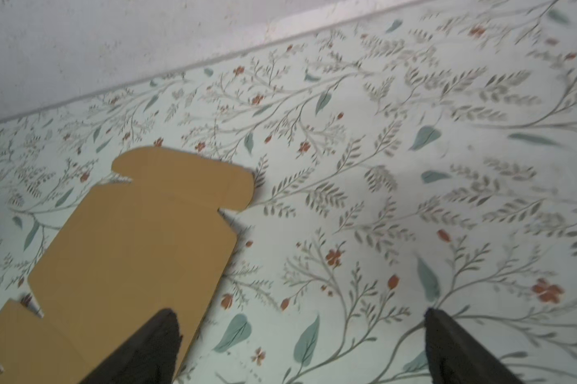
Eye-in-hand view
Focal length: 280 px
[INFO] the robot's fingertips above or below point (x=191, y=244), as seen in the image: below
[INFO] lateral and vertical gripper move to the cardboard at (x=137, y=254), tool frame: left: 17.7 centimeters and down: 11.7 centimeters
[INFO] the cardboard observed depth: 29.1 centimeters
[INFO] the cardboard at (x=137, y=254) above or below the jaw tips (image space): above
